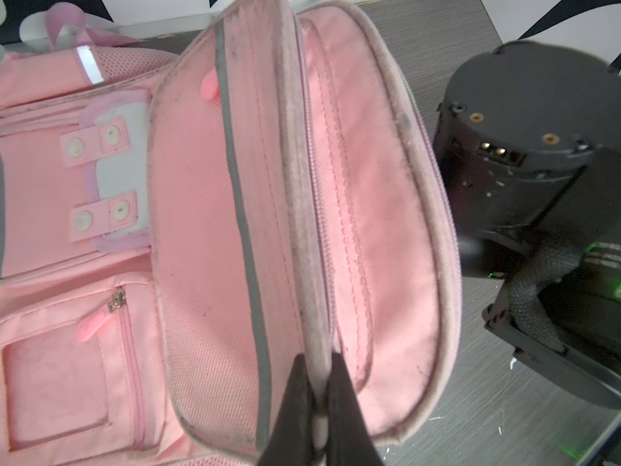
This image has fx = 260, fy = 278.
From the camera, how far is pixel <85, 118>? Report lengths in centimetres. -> Around 25.5 cm
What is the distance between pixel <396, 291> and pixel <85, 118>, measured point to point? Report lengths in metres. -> Around 0.323 m
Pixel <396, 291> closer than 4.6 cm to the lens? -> No
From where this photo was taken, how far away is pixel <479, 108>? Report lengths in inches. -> Around 4.1 in
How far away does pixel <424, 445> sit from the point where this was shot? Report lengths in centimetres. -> Around 31.9 cm
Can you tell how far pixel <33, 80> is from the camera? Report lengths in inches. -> Around 10.3 in
